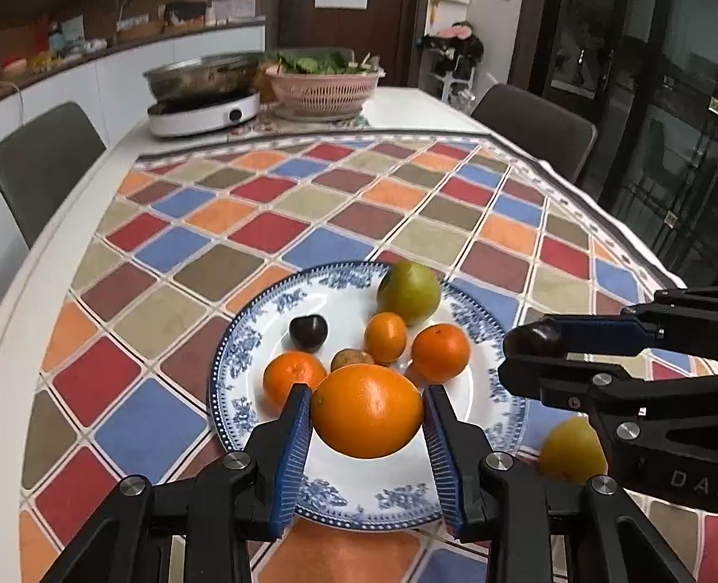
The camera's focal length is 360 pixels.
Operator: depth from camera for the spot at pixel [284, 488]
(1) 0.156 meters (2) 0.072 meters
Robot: (2) 0.072 meters
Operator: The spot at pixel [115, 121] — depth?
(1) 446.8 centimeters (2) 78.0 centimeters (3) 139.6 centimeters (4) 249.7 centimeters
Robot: (3) 139.6 centimeters
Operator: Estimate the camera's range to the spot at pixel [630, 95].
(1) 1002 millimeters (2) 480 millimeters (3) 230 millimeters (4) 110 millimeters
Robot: (1) 1002 millimeters
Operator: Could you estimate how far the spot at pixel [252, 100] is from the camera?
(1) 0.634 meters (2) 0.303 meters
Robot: (1) 0.634 meters
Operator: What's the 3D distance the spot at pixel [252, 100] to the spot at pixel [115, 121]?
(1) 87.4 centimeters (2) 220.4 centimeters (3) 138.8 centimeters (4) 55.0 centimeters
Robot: (3) 138.8 centimeters
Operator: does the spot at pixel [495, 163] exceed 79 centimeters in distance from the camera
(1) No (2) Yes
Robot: (1) No
